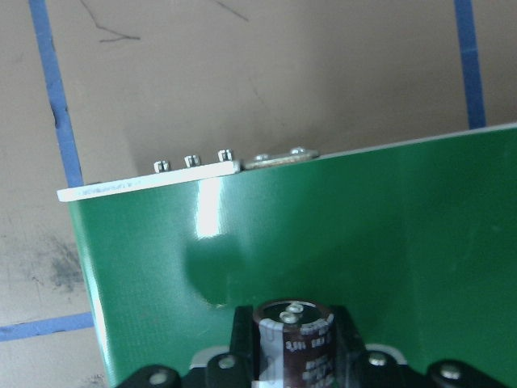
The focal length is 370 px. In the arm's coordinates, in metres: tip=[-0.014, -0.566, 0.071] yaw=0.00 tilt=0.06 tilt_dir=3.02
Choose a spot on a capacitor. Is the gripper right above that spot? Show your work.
Capacitor: at (292, 338)
Going straight down, the gripper lands at: (289, 329)
Gap right in the picture ≈ 0.001 m
Gap up in the picture ≈ 0.010 m (measured in the arm's xy plane; from this camera angle, the point appears below the landing spot)
Picture right, in the arm's axes = (cos(yaw), sin(yaw)) = (cos(0.00), sin(0.00)) = (1.000, 0.000)
Picture up, in the arm's axes = (-sin(yaw), cos(yaw)) = (0.000, 1.000)
Move = gap right * picture right + gap up * picture up = 0.001 * (1.000, 0.000) + 0.010 * (0.000, 1.000) = (0.001, 0.010) m
Goal = tip + move = (-0.014, -0.566) + (0.001, 0.010) = (-0.013, -0.556) m
Length of the move = sqrt(0.001^2 + 0.010^2) = 0.010 m
Lined up (within 0.02 m)? 0.010 < 0.02, so yes
